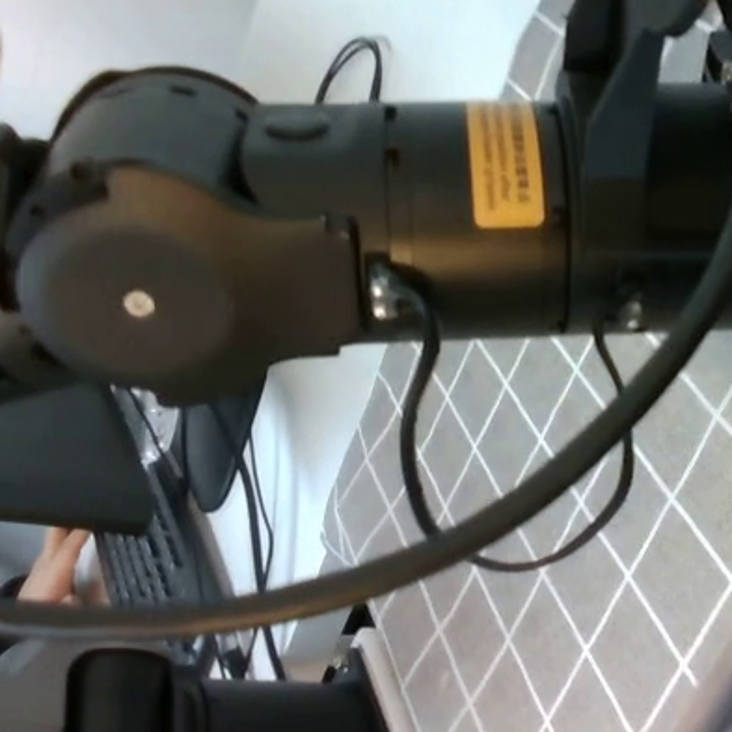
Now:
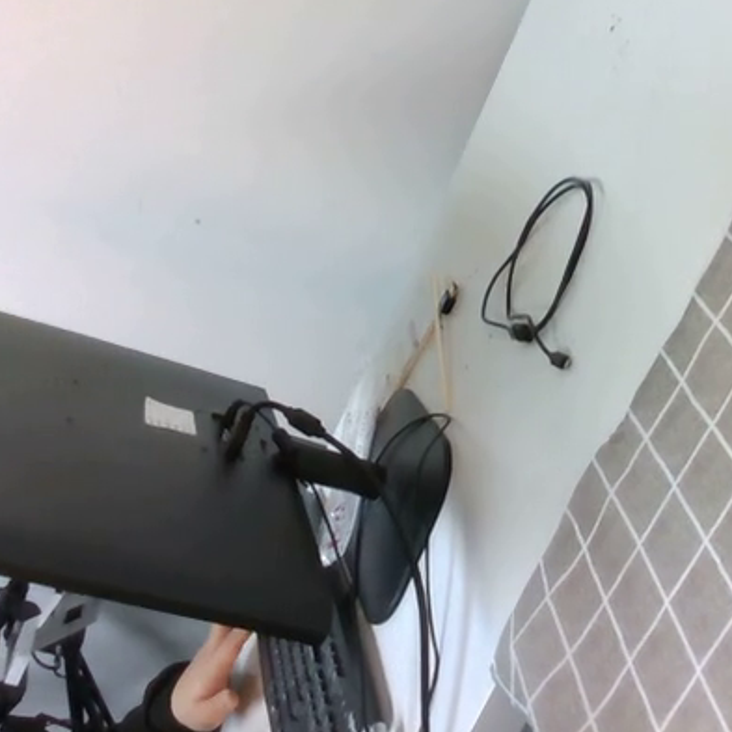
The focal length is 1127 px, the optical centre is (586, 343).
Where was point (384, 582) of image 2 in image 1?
[213, 472]
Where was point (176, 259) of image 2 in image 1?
out of view
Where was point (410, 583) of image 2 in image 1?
[237, 473]
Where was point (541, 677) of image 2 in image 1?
[365, 535]
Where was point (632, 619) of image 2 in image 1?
[442, 470]
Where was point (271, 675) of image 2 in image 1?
[111, 575]
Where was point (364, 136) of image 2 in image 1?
[146, 15]
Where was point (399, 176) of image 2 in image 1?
[190, 55]
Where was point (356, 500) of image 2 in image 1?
hidden
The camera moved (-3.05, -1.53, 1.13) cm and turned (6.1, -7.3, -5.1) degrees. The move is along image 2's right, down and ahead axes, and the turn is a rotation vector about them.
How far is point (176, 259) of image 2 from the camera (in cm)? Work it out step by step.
In image 1: out of view, so can't triangulate
Estimated depth: about 138.0 cm
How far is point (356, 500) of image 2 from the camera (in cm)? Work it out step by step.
In image 1: hidden, so can't triangulate
Estimated depth: about 102.8 cm
